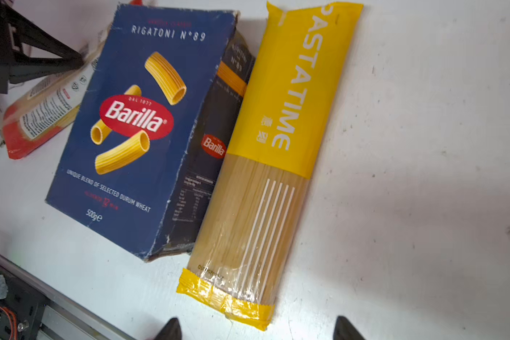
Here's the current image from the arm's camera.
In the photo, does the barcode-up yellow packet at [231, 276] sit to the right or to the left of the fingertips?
Left.
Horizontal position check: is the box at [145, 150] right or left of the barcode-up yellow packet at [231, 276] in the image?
Left.
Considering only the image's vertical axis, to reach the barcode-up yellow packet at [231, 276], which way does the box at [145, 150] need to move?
Down.
